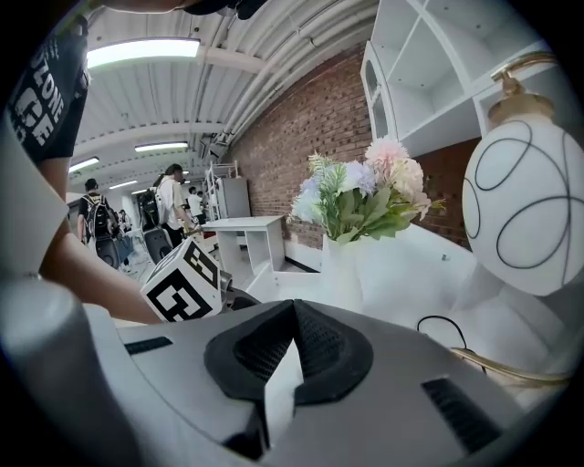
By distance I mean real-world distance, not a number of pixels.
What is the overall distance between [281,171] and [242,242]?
1.320m

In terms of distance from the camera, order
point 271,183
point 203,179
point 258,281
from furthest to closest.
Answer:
point 203,179, point 271,183, point 258,281

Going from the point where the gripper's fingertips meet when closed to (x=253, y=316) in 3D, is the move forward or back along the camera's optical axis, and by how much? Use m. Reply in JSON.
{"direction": "back", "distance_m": 0.029}

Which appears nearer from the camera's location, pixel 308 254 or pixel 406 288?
pixel 406 288

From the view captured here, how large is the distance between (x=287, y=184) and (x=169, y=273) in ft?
6.085

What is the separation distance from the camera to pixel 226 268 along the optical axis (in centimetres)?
198.8

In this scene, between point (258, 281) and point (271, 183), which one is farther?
point (271, 183)

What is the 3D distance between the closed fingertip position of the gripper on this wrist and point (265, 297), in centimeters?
49.2

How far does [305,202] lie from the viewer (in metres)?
0.197

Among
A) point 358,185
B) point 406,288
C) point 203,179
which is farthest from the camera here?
point 203,179

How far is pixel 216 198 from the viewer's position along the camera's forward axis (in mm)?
2757

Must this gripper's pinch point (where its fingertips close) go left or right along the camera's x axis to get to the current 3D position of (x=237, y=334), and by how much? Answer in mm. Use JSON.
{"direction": "left", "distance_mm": 21}

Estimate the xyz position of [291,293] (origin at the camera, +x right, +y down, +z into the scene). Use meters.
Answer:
(-0.010, 0.268, 0.583)

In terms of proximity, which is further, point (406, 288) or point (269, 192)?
point (269, 192)

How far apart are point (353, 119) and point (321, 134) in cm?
36.8

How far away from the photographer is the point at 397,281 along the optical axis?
15.15 inches

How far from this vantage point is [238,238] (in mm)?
2228

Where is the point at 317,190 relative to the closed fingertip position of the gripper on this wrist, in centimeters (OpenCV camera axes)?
(4.0, -11.3, 8.1)

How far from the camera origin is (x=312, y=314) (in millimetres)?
82

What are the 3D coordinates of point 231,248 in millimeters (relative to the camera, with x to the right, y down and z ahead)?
(-992, 250, 2083)

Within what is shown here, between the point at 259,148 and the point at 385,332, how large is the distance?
2.651 meters

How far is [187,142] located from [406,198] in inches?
157.05

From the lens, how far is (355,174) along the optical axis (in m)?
0.157

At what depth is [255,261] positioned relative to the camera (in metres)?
1.865

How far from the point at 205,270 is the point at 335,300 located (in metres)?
0.215

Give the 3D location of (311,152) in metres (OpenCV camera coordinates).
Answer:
(0.196, -0.880, 1.388)

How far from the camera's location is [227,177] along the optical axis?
2945 mm
